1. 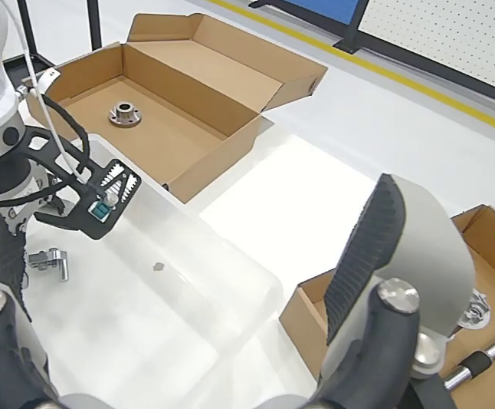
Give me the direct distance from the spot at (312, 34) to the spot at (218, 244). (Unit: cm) 196.2
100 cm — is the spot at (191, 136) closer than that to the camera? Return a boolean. true
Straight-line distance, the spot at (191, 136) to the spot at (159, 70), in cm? 15.5
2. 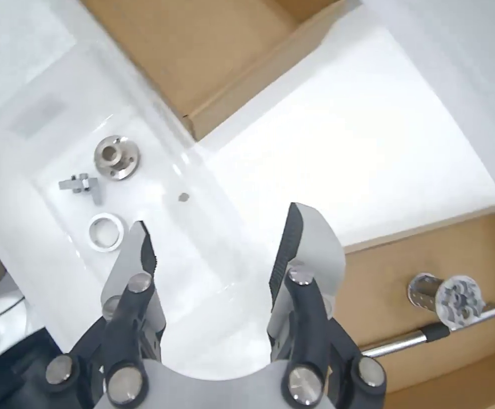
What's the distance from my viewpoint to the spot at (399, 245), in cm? 31.2
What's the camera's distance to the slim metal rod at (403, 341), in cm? 29.2
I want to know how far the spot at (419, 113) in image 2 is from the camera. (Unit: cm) 32.1
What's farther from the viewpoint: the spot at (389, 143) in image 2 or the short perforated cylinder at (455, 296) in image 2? spot at (389, 143) in image 2
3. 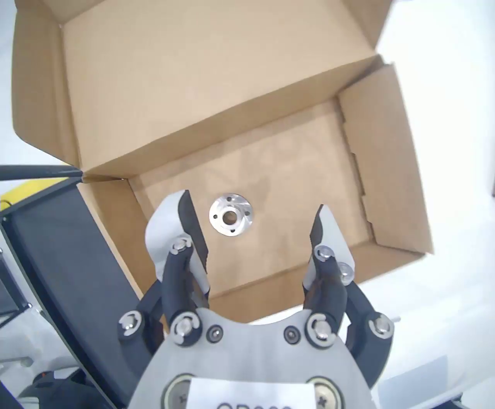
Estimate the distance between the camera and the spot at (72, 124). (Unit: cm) 17.4
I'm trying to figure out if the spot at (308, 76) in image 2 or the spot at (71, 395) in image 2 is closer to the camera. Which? spot at (71, 395) in image 2
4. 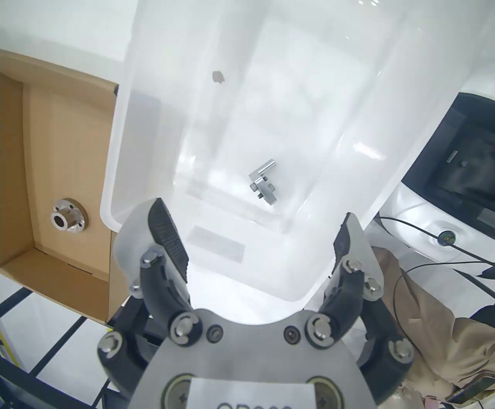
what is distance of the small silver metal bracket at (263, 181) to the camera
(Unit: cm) 21.1
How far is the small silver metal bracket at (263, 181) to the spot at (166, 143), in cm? 11.7
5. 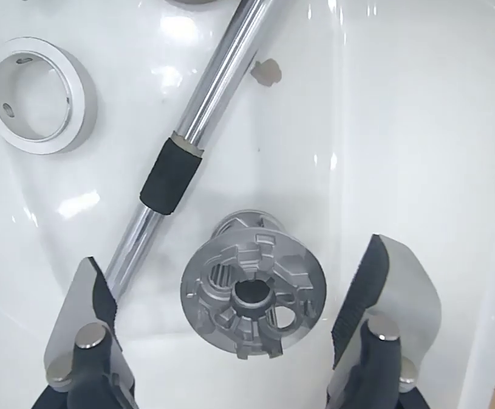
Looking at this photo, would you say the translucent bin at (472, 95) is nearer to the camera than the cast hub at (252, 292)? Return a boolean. false
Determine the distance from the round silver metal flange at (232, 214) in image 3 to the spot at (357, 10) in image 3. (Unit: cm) 25.0
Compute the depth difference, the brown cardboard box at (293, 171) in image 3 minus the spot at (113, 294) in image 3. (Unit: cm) -27.0
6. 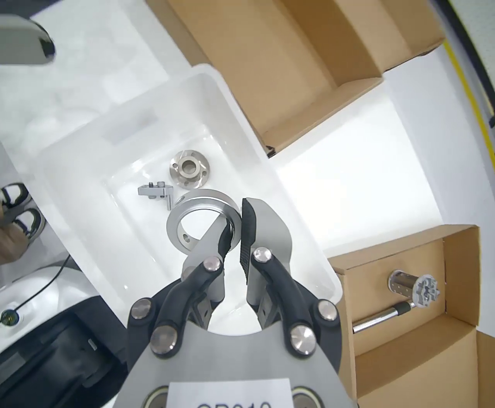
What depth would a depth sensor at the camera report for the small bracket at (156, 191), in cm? 24.8
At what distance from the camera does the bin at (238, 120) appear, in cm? 19.6
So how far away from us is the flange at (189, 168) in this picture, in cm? 25.9
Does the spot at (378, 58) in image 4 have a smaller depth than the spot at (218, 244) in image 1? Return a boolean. true
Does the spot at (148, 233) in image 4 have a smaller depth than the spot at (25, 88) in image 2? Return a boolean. true
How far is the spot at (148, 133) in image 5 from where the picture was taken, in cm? 15.3
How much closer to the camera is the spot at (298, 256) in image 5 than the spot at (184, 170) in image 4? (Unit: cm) 11.3
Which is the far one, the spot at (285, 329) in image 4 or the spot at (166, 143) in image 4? spot at (166, 143) in image 4
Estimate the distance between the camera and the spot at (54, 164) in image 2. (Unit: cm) 28.5
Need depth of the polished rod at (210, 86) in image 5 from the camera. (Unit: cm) 14.2
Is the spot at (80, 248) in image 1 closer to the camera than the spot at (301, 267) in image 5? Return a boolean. false
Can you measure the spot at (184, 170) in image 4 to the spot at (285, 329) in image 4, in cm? 20.9
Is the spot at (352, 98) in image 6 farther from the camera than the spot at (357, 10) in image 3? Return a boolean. true
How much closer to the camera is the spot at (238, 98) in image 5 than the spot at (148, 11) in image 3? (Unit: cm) 2.8
